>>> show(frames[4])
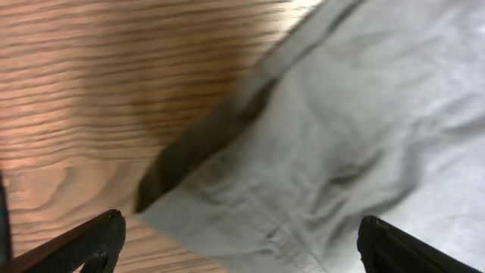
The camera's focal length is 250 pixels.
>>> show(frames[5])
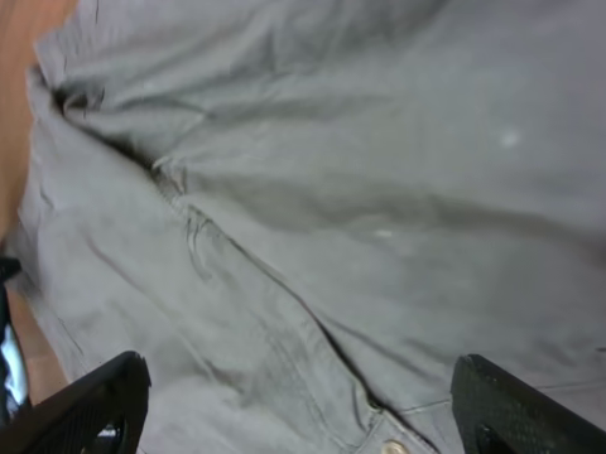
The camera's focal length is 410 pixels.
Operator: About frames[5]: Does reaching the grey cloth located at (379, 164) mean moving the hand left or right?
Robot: Confirmed: right.
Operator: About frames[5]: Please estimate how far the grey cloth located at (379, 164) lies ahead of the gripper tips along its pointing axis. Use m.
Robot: Something like 0.140 m.
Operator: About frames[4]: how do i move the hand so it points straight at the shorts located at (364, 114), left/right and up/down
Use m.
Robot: Move 0.058 m right and 0.031 m up to align with the shorts located at (364, 114).
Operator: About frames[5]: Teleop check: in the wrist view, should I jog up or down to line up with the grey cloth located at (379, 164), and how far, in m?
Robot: I'd say 0.010 m up.
